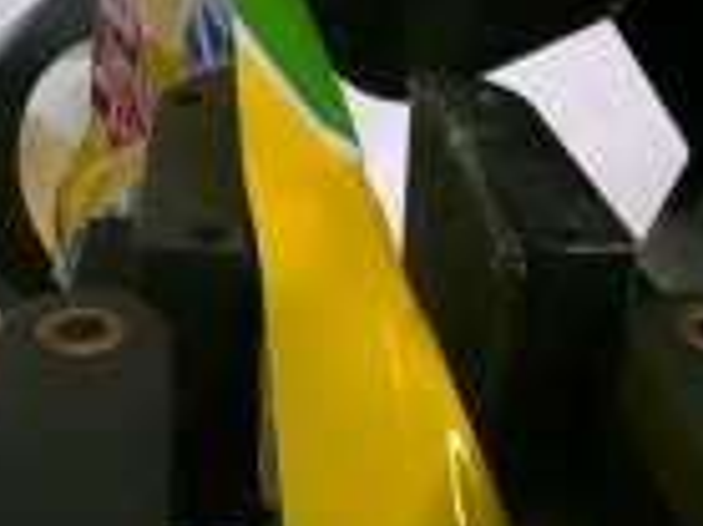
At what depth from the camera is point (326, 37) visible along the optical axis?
0.236 m

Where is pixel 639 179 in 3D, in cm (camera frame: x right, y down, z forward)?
(12.1, -3.6, 48.2)

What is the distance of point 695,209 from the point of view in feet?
5.595

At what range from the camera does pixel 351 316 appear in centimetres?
8.2

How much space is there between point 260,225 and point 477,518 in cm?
2.7

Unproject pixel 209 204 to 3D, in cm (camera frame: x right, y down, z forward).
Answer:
(-1.1, -0.5, 8.7)

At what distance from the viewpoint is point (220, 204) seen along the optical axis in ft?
0.285

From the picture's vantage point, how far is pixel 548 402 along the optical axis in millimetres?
87

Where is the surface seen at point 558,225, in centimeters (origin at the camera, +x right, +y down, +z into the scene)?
(1.5, -0.3, 8.4)

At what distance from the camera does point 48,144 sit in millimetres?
207

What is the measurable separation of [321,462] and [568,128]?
0.393 meters

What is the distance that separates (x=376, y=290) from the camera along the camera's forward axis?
0.085m

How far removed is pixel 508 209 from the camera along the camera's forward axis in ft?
0.284

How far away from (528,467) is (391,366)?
0.052 feet

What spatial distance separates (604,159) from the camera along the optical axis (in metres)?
0.467

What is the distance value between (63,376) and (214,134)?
34 millimetres
